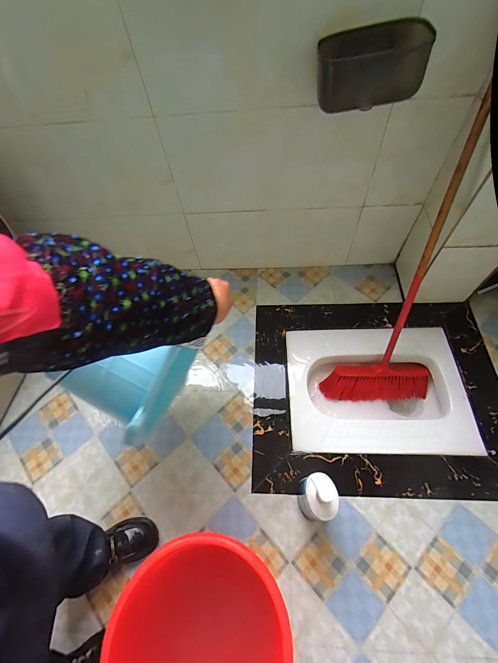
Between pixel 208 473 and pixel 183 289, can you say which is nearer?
pixel 183 289

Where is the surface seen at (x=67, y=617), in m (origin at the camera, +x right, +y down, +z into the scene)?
(-0.445, 0.703, 0.734)

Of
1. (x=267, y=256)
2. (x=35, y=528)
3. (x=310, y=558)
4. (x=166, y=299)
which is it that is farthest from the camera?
(x=267, y=256)

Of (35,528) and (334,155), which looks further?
(334,155)

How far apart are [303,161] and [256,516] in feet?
3.293

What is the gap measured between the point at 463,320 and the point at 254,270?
78.3cm

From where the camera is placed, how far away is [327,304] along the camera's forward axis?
1134 millimetres

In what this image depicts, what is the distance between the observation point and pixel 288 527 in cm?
78.9

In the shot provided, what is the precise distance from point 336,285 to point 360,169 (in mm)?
416

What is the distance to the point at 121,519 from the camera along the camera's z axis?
81.7 centimetres

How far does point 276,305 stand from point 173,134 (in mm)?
634

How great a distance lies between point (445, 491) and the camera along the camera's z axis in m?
0.805

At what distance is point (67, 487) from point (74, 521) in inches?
8.61

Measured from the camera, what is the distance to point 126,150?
2.776 feet

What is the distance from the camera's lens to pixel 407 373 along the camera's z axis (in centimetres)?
100.6

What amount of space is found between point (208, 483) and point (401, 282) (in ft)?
3.168

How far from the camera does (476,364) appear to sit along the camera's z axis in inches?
38.33

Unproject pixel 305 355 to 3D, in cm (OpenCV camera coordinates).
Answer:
(19.7, 8.3, 105.0)

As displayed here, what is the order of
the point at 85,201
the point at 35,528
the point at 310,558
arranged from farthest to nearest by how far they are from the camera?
the point at 85,201 → the point at 310,558 → the point at 35,528

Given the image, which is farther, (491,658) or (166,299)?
(491,658)

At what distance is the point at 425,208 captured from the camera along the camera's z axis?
95.8 cm

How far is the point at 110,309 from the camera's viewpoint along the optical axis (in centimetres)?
27.1

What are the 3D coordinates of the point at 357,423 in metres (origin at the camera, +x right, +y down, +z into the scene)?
(0.334, 0.283, 0.925)
